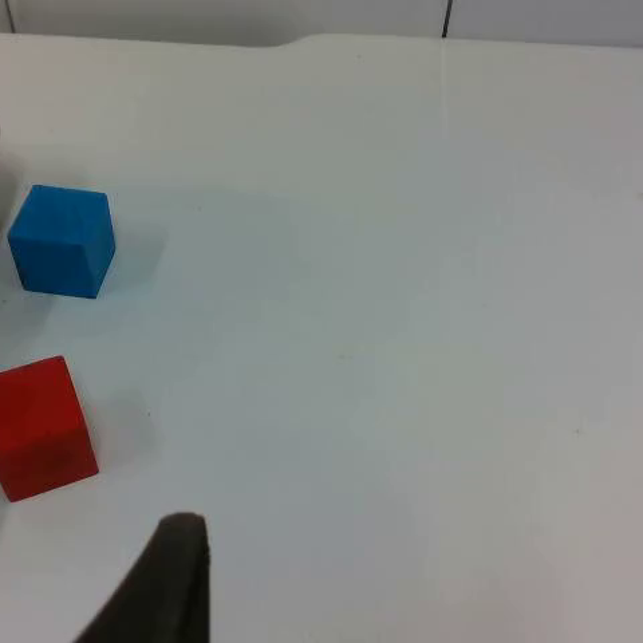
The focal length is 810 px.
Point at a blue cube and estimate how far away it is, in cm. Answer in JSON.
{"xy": [60, 235], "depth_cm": 49.3}
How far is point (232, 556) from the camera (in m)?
0.41
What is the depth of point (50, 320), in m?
0.51
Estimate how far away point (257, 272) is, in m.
0.54
